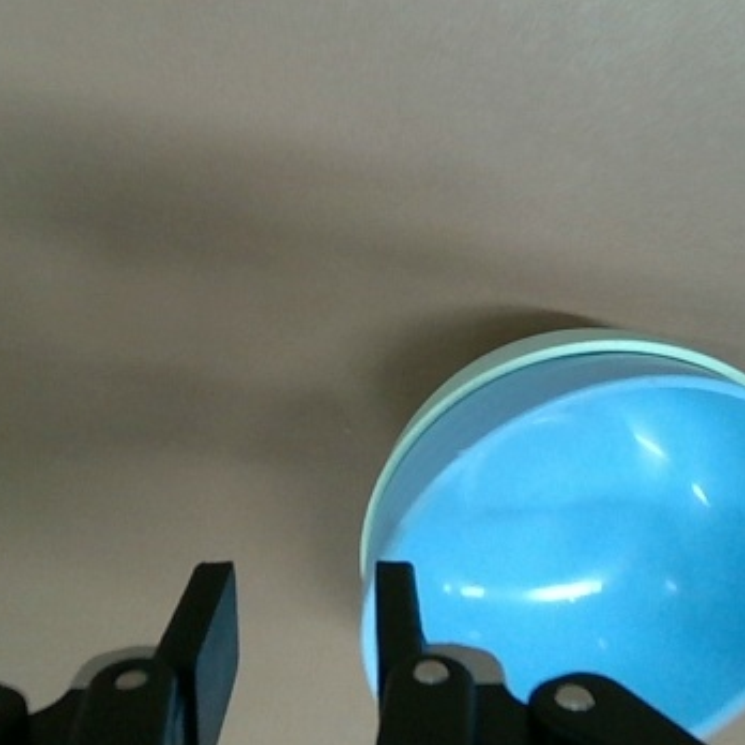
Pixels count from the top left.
the blue bowl at (x=604, y=506) lateral side:
Right
fingertip plane to the blue bowl at (x=604, y=506):
104 mm
